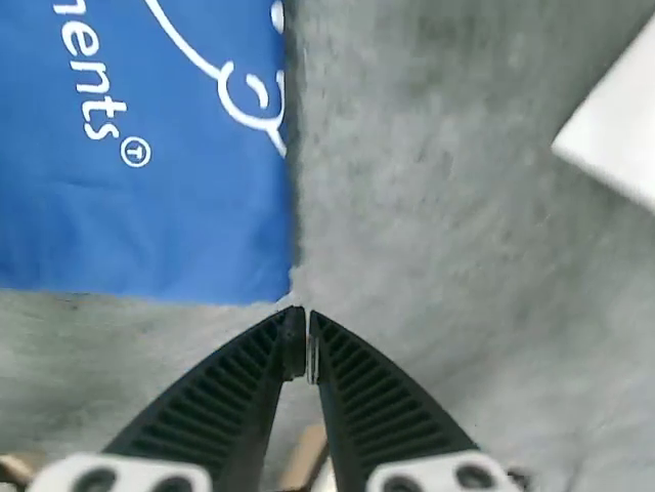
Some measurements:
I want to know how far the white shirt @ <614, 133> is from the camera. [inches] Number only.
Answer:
7.2
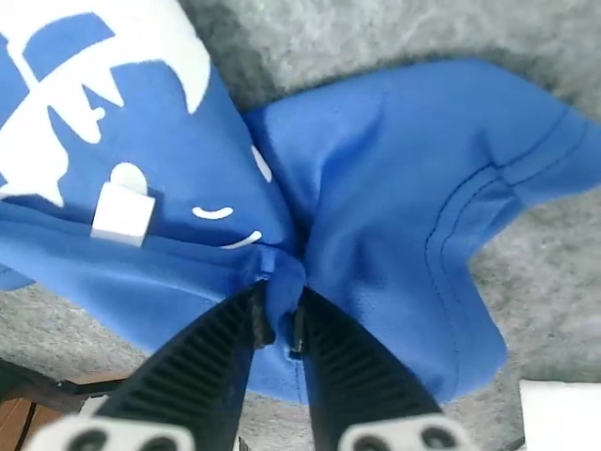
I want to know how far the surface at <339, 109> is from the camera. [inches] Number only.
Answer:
4.3
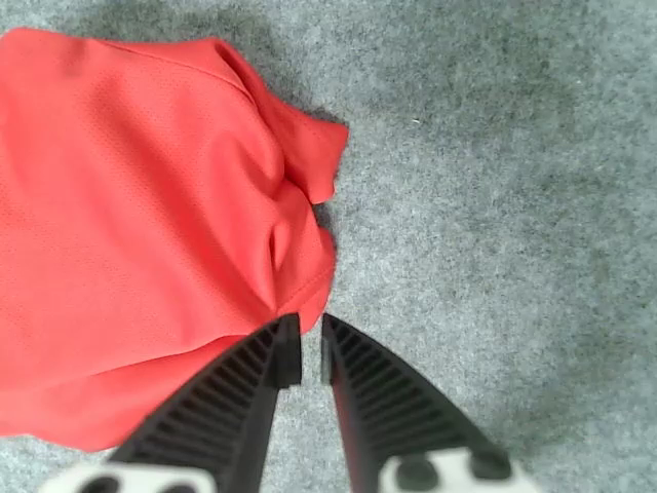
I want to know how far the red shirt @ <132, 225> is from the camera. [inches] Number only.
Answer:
6.6
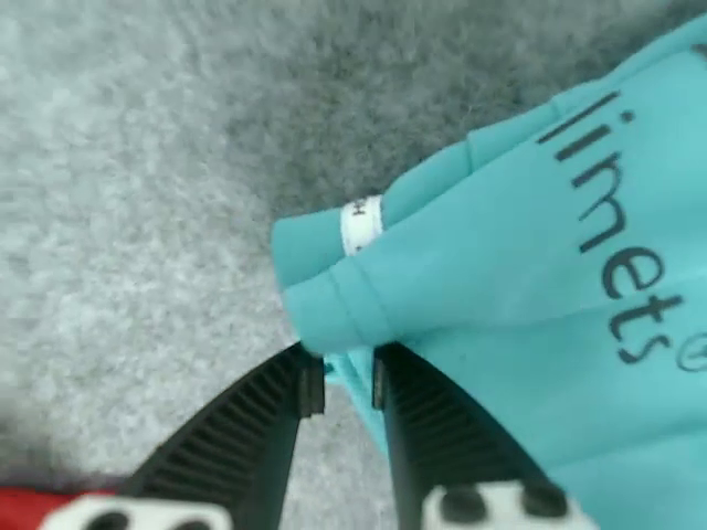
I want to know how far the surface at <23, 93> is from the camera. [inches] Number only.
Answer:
4.8
